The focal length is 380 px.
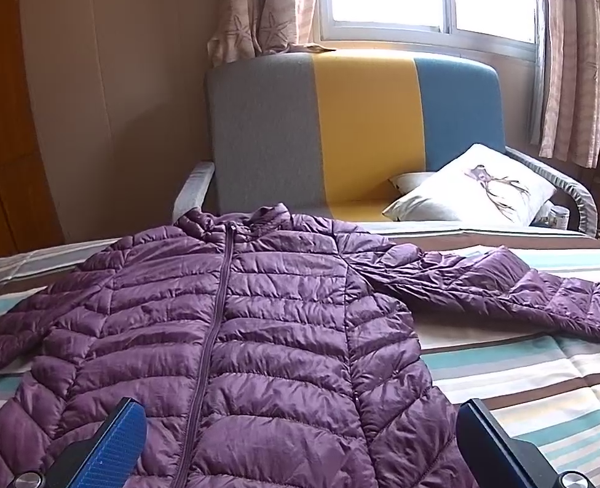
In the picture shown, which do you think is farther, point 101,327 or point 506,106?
point 506,106

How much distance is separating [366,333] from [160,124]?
150.1 cm

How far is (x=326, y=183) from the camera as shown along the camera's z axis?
4.355ft

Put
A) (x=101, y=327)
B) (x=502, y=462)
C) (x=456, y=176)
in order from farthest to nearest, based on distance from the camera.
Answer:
(x=456, y=176), (x=101, y=327), (x=502, y=462)

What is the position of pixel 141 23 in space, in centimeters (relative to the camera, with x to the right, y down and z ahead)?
(-67.5, -98.1, 133.0)

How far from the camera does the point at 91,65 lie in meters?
1.394

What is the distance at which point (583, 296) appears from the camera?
39.6 cm

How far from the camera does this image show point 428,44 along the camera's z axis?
1.495 metres

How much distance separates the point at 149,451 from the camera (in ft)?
0.735

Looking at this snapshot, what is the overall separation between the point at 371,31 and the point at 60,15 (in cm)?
142.8

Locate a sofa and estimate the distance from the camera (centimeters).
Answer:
[351,133], 129.5 centimeters

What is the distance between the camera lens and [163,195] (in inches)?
65.96

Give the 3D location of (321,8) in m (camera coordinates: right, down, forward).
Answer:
(0.090, -1.029, 1.411)

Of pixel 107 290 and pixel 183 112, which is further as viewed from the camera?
pixel 183 112

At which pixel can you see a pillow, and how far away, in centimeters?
(474,185), 96.8 centimeters

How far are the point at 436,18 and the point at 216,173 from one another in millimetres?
1239

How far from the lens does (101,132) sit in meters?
1.533

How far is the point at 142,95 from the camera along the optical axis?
1.480m

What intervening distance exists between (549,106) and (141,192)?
77.05 inches
